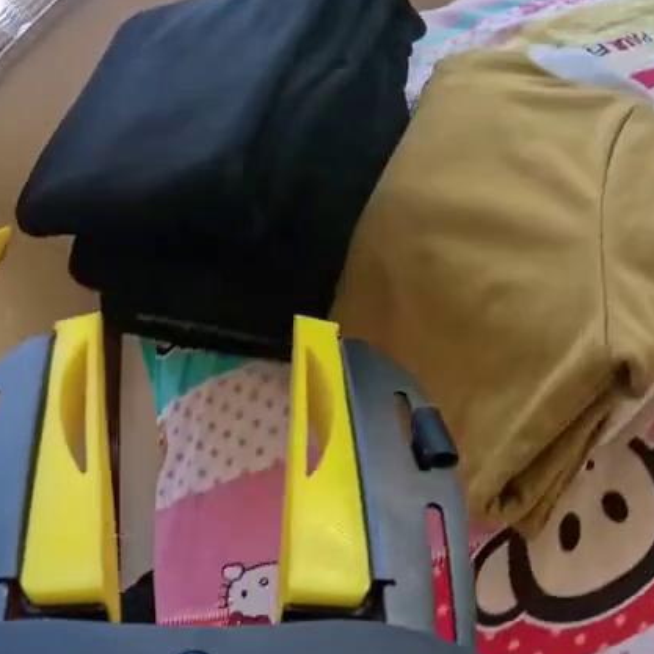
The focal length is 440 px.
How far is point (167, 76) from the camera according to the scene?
8.05 inches

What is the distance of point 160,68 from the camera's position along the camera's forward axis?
210 millimetres

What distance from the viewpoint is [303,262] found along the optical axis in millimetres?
203

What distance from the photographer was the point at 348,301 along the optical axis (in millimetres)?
205

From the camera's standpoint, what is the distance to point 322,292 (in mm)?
209

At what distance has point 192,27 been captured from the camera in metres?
0.226

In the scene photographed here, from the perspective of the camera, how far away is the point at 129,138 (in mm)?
187

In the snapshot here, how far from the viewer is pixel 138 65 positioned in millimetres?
218
